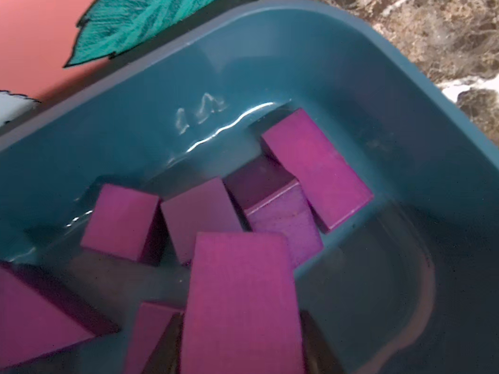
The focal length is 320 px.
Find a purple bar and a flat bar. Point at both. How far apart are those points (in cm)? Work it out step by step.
Purple bar: at (240, 305), depth ≈ 8.2 cm
Flat bar: at (316, 168), depth ≈ 16.6 cm
Offset in the image plane ≈ 4.8 cm
Depth offset = 16.6 - 8.2 = 8.4 cm
Total distance = √(offset in the image plane² + depth offset²) = √(4.8² + 8.4²) = 9.7 cm
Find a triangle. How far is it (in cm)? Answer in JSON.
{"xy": [32, 315], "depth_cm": 13.2}
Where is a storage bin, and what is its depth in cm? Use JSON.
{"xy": [360, 70], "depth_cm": 14.3}
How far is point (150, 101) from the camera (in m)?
0.150
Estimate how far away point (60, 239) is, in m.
0.172
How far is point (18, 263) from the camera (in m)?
0.166
